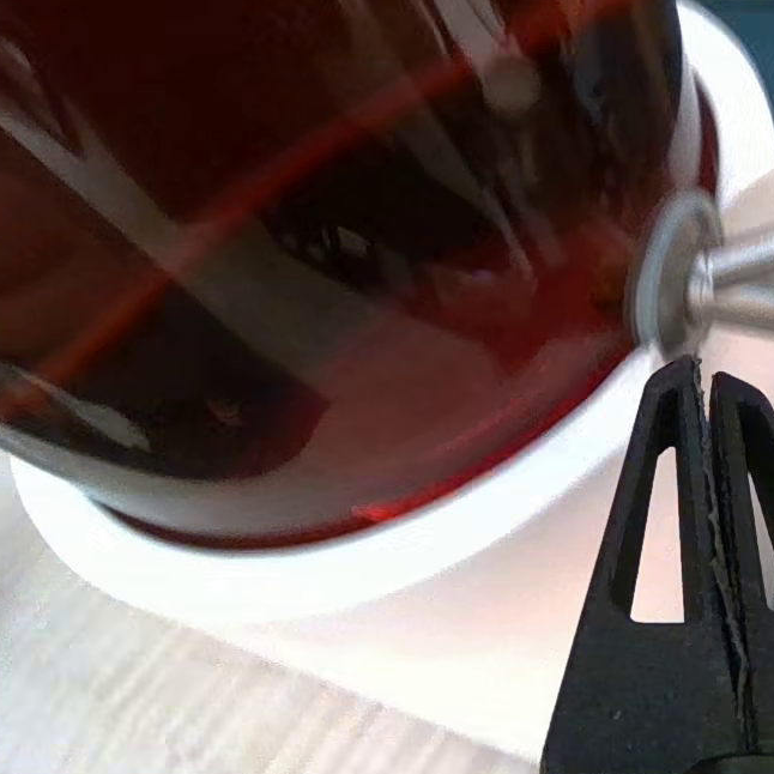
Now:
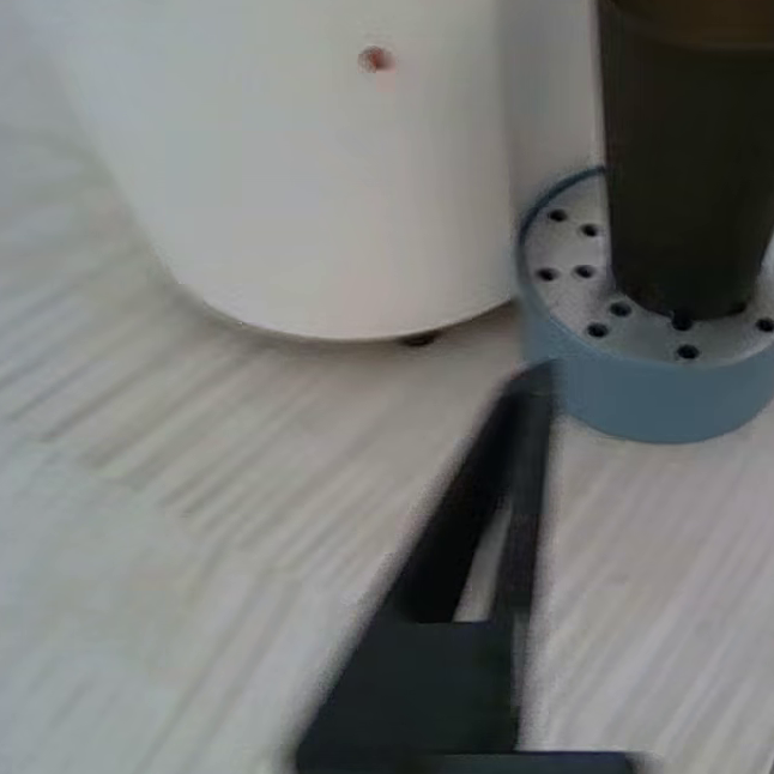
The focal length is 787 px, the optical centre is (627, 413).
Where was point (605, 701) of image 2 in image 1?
out of view
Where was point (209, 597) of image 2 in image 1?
out of view
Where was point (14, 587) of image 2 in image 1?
out of view
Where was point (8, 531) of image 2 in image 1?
out of view
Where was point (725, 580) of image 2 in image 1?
out of view
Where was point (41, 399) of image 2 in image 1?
out of view
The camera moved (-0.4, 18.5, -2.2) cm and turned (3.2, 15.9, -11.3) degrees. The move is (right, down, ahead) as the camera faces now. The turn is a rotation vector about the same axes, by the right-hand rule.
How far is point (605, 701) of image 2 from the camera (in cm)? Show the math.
In image 1: out of view, so can't triangulate
Depth by eye ≈ 25.5 cm
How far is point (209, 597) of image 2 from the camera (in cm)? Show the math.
In image 1: out of view, so can't triangulate
Depth by eye ≈ 26.8 cm
